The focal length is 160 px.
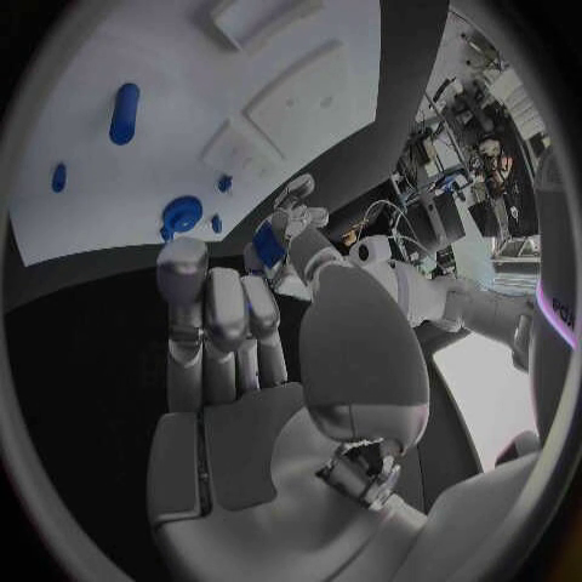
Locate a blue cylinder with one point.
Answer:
(123, 112)

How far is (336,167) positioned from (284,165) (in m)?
0.159

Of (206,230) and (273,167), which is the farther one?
(206,230)

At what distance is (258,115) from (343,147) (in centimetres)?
20.2

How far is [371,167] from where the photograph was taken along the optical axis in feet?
1.289

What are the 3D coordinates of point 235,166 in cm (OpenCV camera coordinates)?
(-6.8, -13.4, 19.1)

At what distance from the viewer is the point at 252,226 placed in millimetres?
429

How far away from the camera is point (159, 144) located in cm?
10.5

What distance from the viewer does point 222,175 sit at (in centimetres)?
19.9

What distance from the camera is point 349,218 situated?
1508 millimetres

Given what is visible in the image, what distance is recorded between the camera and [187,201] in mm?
190

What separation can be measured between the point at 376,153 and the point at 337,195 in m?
0.201

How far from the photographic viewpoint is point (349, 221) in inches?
60.43

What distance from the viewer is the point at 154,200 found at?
0.520 feet

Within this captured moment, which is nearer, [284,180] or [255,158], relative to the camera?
[255,158]

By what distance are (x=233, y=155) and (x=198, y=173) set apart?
0.049 m

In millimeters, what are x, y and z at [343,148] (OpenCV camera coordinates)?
(112, -222, 263)

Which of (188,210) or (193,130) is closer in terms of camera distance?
(193,130)
